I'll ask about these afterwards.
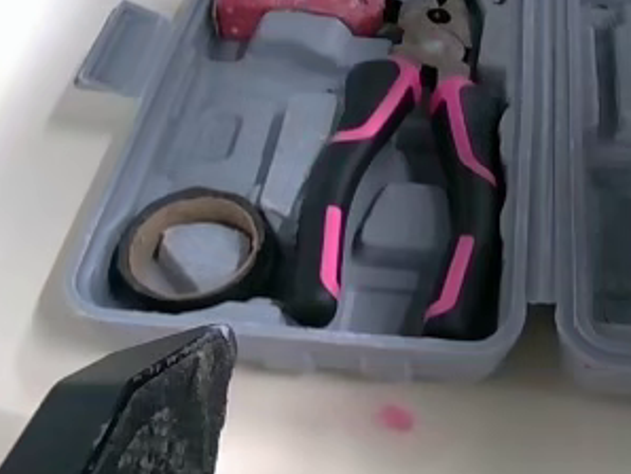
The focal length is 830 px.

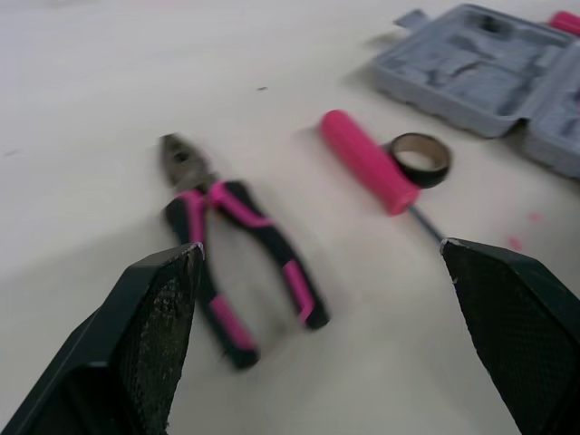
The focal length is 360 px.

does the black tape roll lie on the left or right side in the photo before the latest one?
Left.
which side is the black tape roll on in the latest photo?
Right.
